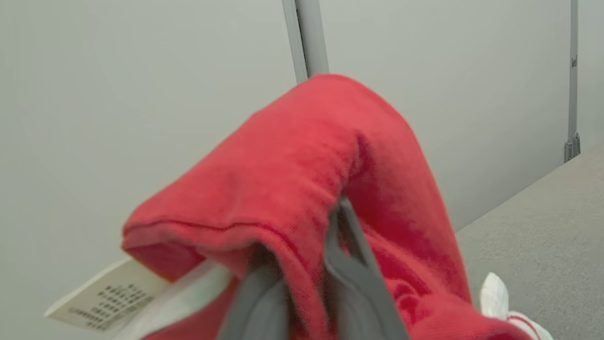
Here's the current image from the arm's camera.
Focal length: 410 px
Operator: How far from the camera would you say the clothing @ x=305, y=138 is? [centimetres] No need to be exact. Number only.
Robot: 10
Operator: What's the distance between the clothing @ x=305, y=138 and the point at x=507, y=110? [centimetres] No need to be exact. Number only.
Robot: 123
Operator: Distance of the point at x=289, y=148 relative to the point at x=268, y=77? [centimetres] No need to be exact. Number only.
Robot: 61
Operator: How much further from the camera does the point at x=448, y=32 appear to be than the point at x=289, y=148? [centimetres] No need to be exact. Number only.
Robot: 85
